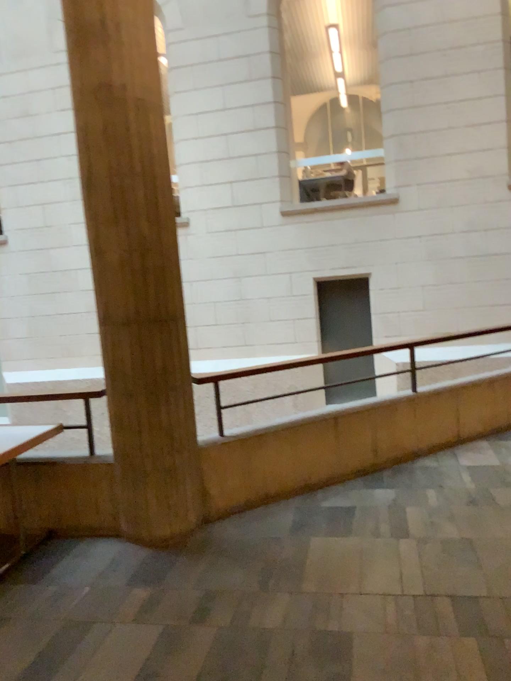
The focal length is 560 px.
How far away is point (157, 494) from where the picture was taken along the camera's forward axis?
3.47 metres

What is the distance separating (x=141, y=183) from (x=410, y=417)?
112 inches

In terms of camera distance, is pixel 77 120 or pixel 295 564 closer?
pixel 295 564

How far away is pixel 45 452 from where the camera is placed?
385cm

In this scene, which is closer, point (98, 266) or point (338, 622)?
point (338, 622)

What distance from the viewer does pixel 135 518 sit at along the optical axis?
3.51 metres

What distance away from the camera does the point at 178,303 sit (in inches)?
139

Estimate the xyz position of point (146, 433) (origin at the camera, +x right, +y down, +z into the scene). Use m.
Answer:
(-0.67, 0.58, 3.42)

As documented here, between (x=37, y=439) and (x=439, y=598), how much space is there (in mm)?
2603

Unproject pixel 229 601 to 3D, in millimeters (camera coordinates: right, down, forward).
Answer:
(-135, 1288, 2760)

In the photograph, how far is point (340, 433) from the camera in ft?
14.2

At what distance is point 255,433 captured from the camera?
3951mm

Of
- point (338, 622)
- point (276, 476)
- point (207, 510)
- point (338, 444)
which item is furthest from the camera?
point (338, 444)

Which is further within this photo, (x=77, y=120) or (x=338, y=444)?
(x=338, y=444)

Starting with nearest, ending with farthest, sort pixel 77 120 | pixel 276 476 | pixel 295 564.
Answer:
1. pixel 295 564
2. pixel 77 120
3. pixel 276 476

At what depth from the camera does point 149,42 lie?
10.8 ft

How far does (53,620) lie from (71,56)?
9.99 feet

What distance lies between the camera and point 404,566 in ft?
9.68

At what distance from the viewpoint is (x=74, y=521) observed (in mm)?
3744

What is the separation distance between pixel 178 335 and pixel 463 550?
6.71 ft

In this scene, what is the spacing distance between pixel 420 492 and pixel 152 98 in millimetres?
3080

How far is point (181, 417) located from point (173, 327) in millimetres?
572

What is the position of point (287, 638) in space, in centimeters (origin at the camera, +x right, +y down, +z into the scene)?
(13, 129, 243)
